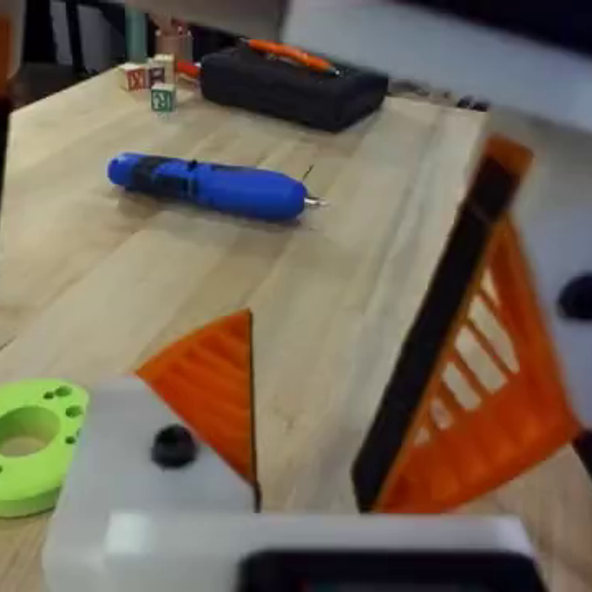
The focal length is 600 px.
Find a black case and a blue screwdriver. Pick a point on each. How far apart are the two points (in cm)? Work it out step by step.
Black case: at (290, 83), depth ≈ 80.1 cm
Blue screwdriver: at (208, 186), depth ≈ 58.2 cm
Difference across the image ≈ 20.3 cm
Depth difference = 80.1 - 58.2 = 21.9 cm
Total distance = √(difference across the image² + depth difference²) = √(20.3² + 21.9²) = 29.9 cm
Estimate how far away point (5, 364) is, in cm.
41.1
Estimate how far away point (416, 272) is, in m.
0.53
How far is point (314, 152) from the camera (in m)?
0.75
